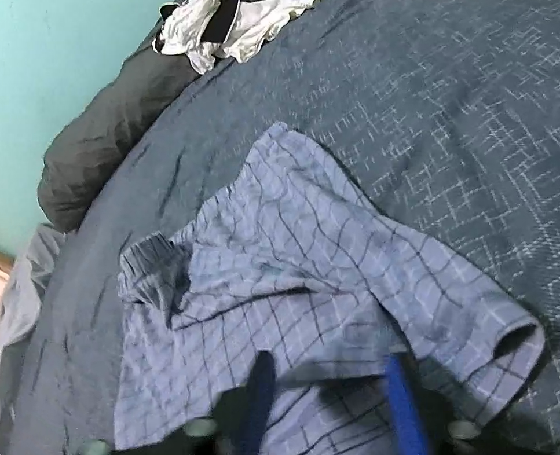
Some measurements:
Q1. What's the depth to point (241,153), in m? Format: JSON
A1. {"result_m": 0.347}

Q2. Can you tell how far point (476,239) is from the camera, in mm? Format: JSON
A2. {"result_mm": 119}

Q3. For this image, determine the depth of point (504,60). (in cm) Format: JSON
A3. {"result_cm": 15.4}

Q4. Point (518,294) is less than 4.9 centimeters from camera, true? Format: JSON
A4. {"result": false}

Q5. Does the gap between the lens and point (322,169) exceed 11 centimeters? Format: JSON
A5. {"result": true}

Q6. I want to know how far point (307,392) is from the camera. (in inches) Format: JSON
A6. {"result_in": 5.2}

